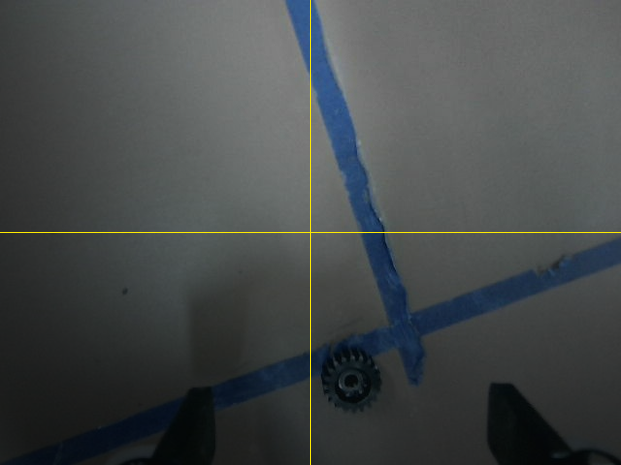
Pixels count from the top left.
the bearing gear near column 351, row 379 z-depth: 17.0cm.
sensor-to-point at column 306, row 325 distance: 17.1cm.
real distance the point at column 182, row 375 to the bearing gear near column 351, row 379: 6.4cm.
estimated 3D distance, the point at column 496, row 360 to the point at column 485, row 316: 1.9cm.
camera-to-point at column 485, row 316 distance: 17.5cm.
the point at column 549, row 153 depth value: 17.1cm.
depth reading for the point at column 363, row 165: 16.6cm.
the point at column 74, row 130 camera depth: 15.8cm.
